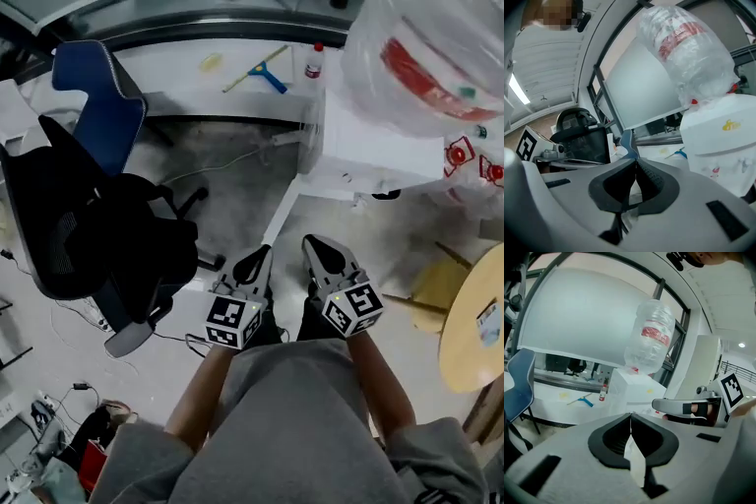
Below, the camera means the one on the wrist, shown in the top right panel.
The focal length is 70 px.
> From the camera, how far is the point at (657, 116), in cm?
101.0 cm, roughly.
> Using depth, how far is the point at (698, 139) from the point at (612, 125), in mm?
My estimate is 2203 mm.
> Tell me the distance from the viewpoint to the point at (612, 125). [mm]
2242 mm from the camera.
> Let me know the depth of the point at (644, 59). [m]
The camera is 0.765 m from the point at (644, 59).
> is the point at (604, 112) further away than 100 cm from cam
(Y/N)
Y
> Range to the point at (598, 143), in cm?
I'd estimate 54.7 cm.
